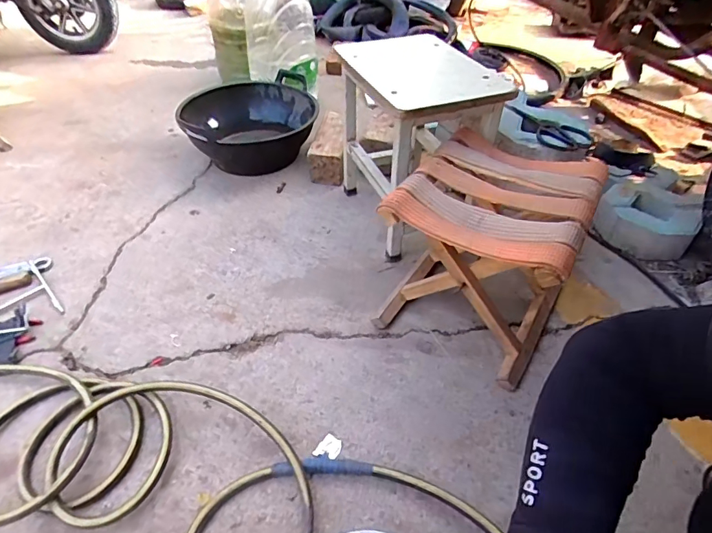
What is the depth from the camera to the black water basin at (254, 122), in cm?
125.4
